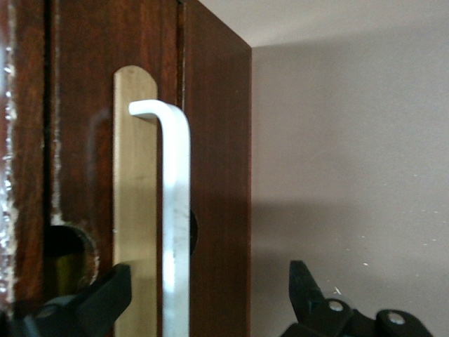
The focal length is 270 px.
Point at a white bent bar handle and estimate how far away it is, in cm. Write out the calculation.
Position in the image: (173, 121)
Endpoints: (156, 99), (188, 315)
Apparent size = √((188 − 156)² + (315 − 99)²) = 218 px
Real size ≈ 11.3 cm
Depth = focal length × real size ÷ apparent size = 270 × 11.3 ÷ 218 = 14.0 cm
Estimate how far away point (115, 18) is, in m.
0.14
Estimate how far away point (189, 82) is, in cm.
19.4
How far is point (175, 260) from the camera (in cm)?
13.3
